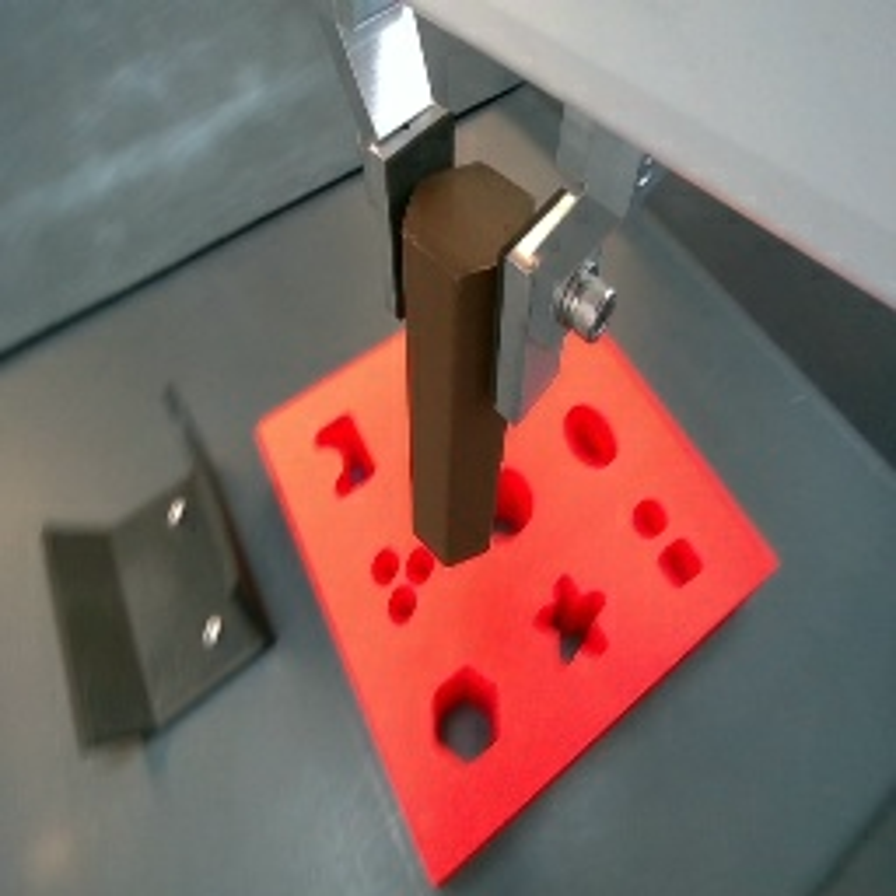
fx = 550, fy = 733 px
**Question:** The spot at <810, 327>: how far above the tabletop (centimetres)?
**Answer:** ~3.2 centimetres.

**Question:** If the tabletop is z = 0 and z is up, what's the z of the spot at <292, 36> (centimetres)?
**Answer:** ~7.7 centimetres.

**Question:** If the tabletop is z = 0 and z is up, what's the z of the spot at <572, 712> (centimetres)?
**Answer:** ~4.9 centimetres.

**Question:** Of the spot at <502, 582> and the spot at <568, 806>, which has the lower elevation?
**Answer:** The spot at <568, 806>.

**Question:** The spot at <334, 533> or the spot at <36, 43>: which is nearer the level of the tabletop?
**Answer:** The spot at <334, 533>.

